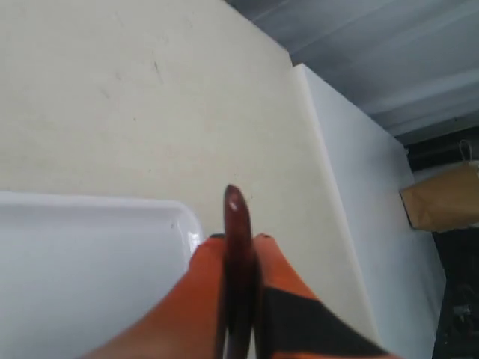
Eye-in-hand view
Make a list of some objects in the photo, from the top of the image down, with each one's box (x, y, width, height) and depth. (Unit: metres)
1. brown paper bag: [400, 162, 79, 69]; 1.033 m
2. white tray: [0, 192, 203, 167]; 0.209 m

